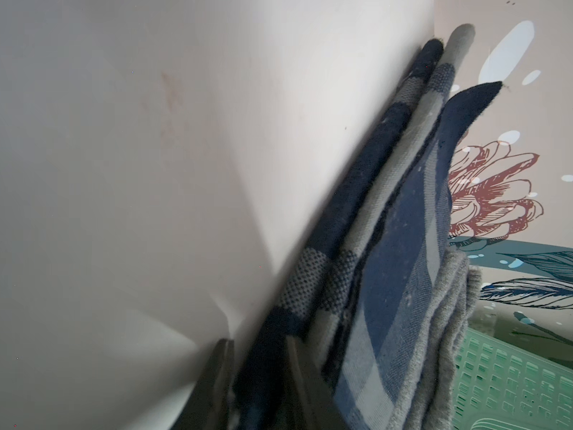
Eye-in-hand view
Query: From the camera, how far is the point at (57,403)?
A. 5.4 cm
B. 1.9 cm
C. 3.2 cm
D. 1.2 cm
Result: A
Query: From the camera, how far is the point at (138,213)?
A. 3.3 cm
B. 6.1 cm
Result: B
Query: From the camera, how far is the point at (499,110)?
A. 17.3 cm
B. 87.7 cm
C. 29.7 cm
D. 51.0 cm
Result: C
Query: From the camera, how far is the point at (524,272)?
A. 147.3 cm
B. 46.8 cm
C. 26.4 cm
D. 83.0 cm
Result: B
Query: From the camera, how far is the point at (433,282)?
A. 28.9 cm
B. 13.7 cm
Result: A
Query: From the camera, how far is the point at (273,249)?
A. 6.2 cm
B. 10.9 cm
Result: B
